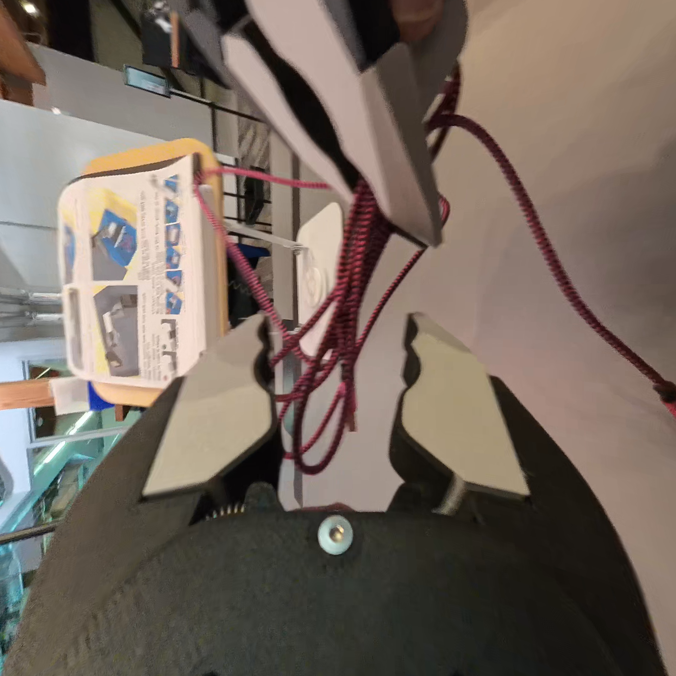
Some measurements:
<question>Compared to the spot at (617,117), how much farther from the lens is the spot at (235,188)?
[a] 166.9 inches
[b] 86.3 inches</question>
<answer>a</answer>
<question>For the spot at (608,224) and the spot at (58,126), whose distance to the camera is larger?
[a] the spot at (58,126)
[b] the spot at (608,224)</question>
<answer>a</answer>
<question>What's the z-distance of the spot at (417,232) from the camera?
[a] 8.8 inches
[b] 6.1 inches
[c] 4.3 inches</question>
<answer>c</answer>
<question>What's the camera depth reading for the spot at (415,463)?
[a] 1.6 inches
[b] 2.7 inches
[c] 1.0 inches</question>
<answer>b</answer>
<question>distance from camera to the spot at (237,139)?
[a] 173.7 inches
[b] 273.2 inches
[c] 429.8 inches
[d] 676.2 inches</question>
<answer>a</answer>
<question>Checking: how far is the spot at (58,126) from the spot at (415,463)?
[a] 213.4 inches
[b] 414.8 inches</question>
<answer>a</answer>
<question>What is the true 3D distance from the spot at (608,224) to the spot at (617,117)?
[a] 3.9 inches
[b] 2.1 inches</question>
<answer>b</answer>
